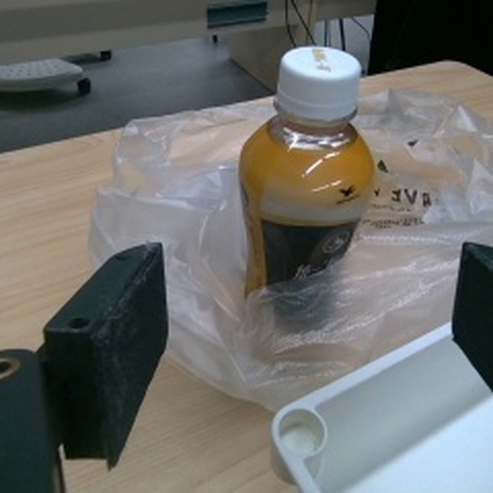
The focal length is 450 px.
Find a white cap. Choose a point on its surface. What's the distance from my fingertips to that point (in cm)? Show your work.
Where the fingertips would meet: pixel (301, 276), depth ≈ 11.4 cm
White cap: pixel (319, 74), depth ≈ 15.3 cm
Ahead = object depth - fingertip depth = 15.3 - 11.4 = 3.9 cm
Right of the fingertips ≈ 1.0 cm
Down from the fingertips ≈ -6.7 cm
Straight-line distance = √(ahead² + right² + down²) = √(3.9² + 1.0² + (-6.7)²) = 7.8 cm
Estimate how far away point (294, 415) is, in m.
0.154
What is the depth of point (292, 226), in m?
0.180
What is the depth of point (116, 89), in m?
1.785
